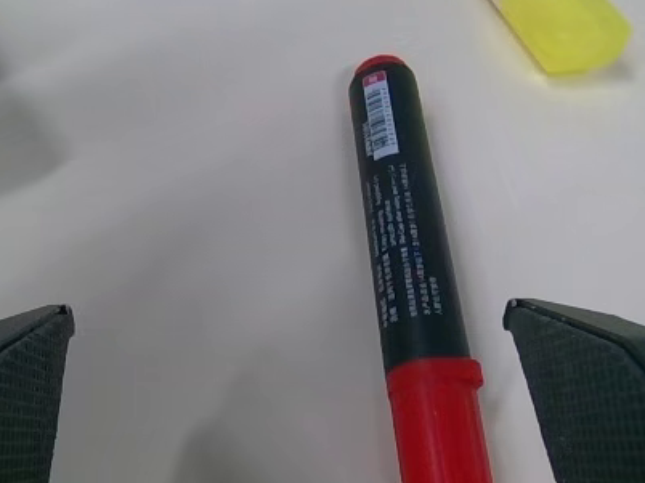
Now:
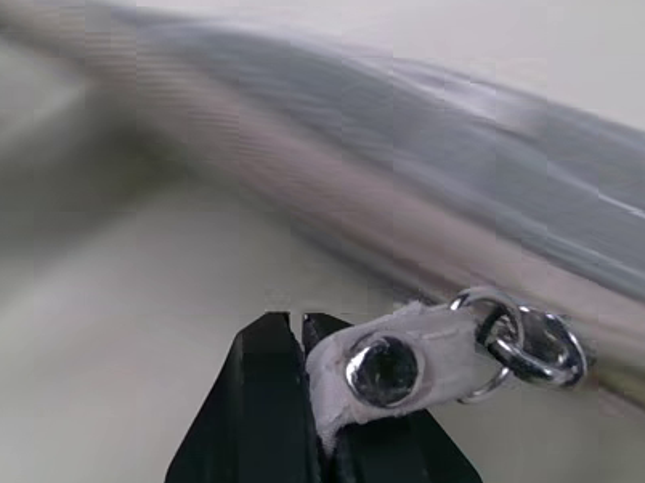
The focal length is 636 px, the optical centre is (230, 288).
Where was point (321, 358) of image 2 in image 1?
out of view
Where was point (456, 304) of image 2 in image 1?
out of view
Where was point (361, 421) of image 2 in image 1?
out of view
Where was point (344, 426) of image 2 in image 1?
out of view
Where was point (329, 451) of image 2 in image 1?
out of view
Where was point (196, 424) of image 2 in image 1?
on the gripper
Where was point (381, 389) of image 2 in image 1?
out of view
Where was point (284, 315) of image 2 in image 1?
on the gripper
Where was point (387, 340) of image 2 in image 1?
out of view
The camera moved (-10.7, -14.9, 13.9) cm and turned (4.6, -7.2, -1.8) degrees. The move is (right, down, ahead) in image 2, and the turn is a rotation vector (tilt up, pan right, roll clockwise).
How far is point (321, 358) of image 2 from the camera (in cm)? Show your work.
In image 1: out of view, so can't triangulate
Depth by eye ≈ 7.2 cm
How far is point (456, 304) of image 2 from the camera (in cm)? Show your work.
In image 1: out of view, so can't triangulate
Depth by eye ≈ 7.8 cm
